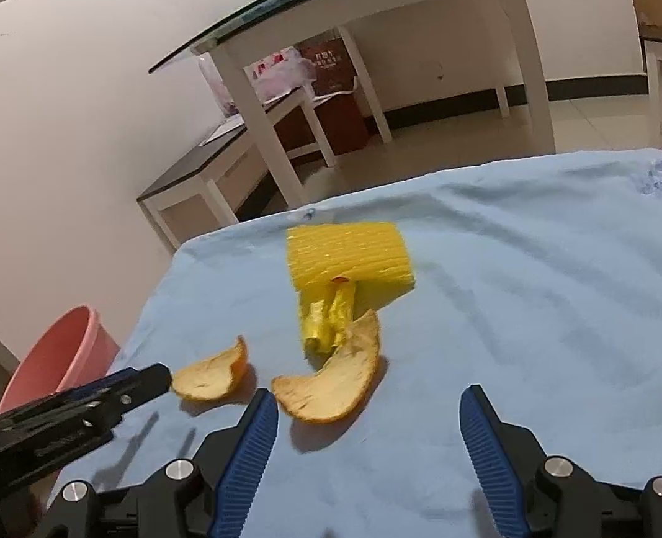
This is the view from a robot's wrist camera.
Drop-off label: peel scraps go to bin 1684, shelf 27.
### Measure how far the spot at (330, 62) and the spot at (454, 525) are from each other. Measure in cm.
Approximately 183.9 cm.

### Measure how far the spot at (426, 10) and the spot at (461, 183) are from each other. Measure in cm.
Around 165.9 cm.

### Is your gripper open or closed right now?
The gripper is open, with a wide gap between its fingers.

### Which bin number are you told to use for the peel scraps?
The peel scraps go to bin 1684.

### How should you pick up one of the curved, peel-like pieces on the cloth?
Gently, with a light pinch

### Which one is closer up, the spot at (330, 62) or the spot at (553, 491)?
The spot at (553, 491), I think.

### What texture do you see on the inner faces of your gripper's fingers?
They are covered in fine parallel ridges.

